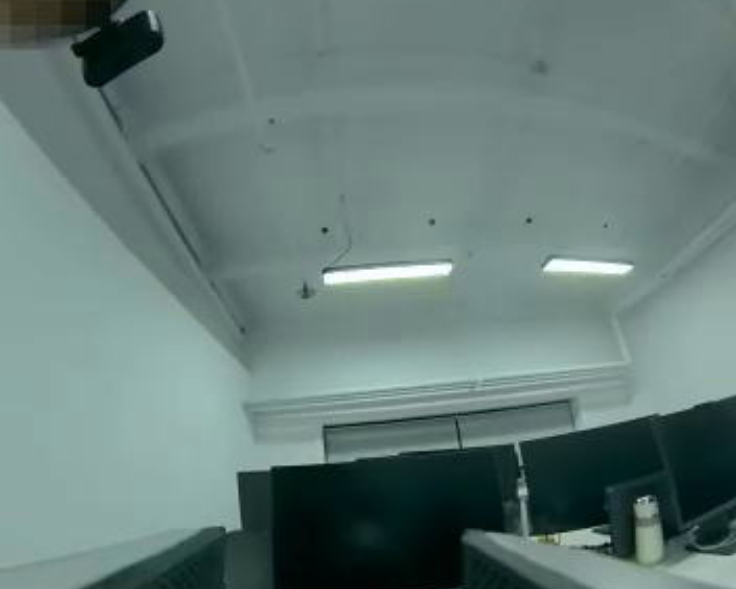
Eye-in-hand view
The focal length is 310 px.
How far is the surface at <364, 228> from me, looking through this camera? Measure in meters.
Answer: About 3.21 m.
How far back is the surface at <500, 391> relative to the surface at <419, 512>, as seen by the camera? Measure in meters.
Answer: About 3.04 m.
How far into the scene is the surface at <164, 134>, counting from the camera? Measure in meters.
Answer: About 1.96 m.
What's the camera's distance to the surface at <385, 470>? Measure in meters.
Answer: About 0.63 m.
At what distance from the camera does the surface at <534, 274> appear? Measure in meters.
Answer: About 3.84 m.
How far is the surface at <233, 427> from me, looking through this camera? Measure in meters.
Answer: About 2.72 m.
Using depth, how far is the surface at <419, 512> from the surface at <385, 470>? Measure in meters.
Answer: About 0.12 m.
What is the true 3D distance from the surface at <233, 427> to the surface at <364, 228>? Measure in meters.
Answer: About 2.37 m.
